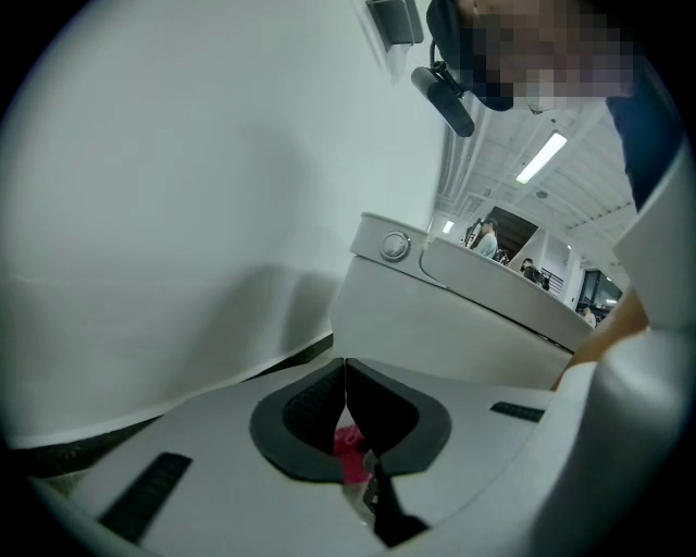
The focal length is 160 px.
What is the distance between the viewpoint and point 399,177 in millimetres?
658

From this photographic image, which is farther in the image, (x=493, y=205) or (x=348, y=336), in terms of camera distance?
(x=493, y=205)

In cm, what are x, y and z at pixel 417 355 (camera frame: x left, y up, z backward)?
(-11.5, -12.4, -24.3)

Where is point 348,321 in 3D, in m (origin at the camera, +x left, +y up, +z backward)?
(-0.004, -0.081, -0.309)

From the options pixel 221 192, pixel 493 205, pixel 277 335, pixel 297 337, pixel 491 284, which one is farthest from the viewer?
pixel 493 205

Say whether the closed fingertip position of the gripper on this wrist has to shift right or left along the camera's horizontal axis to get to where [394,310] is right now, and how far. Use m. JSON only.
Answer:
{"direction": "right", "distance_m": 0.071}

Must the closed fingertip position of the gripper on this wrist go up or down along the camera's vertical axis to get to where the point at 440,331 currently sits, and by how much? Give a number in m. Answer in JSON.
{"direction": "down", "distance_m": 0.026}

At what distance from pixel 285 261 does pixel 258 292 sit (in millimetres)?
76

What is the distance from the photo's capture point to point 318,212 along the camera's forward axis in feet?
1.057

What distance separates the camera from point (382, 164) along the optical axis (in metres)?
0.465

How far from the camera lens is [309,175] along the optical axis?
0.259 metres

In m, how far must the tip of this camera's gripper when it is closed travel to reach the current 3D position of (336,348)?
0.231

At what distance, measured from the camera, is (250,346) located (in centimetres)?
30.5

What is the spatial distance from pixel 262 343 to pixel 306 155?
38.6 centimetres

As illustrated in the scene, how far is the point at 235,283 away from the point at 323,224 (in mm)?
217

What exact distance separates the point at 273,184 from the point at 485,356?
40.8 centimetres

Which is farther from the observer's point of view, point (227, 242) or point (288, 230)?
point (288, 230)

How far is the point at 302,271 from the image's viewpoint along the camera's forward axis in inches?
14.18

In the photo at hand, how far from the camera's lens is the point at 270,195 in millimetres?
216

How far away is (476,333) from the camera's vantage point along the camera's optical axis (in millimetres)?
199

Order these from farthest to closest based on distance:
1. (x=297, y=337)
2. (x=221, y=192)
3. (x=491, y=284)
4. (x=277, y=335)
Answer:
(x=297, y=337)
(x=277, y=335)
(x=491, y=284)
(x=221, y=192)

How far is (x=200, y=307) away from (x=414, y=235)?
33.7 centimetres

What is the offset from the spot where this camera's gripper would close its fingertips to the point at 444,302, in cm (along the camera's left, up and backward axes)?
(-13.8, 1.8, -11.4)

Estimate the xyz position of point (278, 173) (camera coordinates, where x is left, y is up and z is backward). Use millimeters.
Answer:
(101, 158, -210)

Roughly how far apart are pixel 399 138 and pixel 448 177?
9.812 feet

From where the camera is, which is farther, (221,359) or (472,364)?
(221,359)

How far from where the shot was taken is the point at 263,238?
0.790ft
